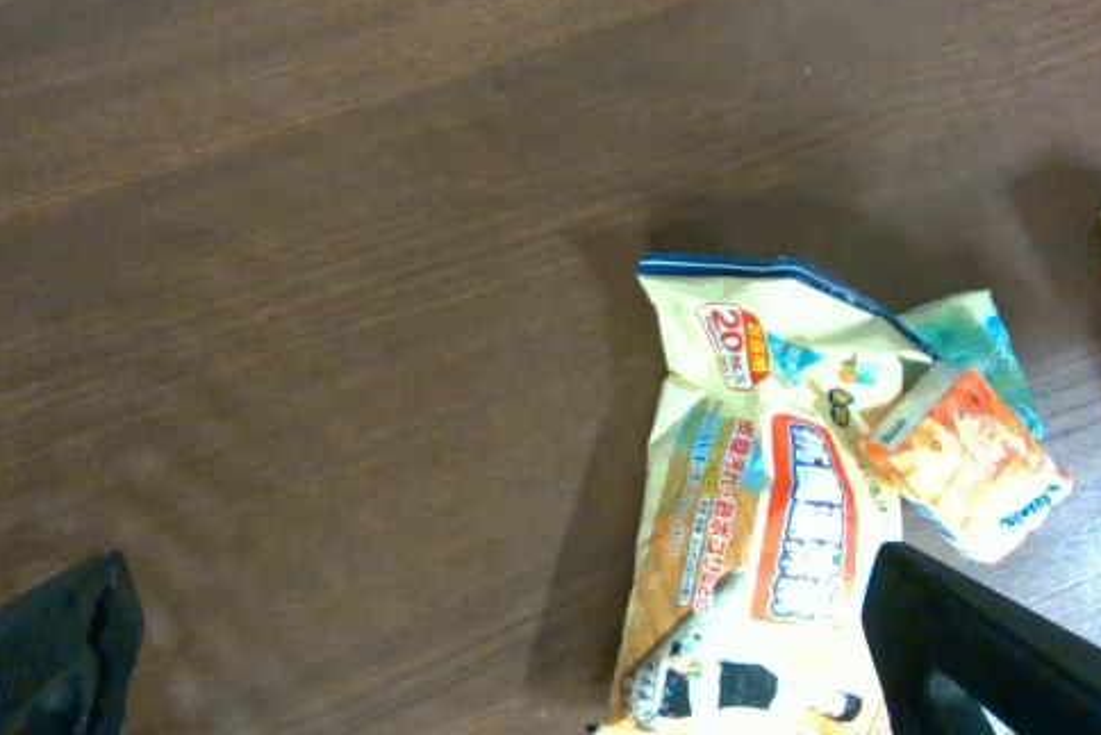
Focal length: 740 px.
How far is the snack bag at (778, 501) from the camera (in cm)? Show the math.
Physical span: about 10.9 cm
Endpoints: (646, 492), (898, 510)
Span in pixels = sqrt((898 - 646)^2 + (510 - 492)^2) = 253 px
Depth = focal length * physical span / span in pixels = 740 * 10.9 / 253 = 31.9 cm
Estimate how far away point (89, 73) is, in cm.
34.9
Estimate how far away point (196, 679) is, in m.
0.33
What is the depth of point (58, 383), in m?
0.34
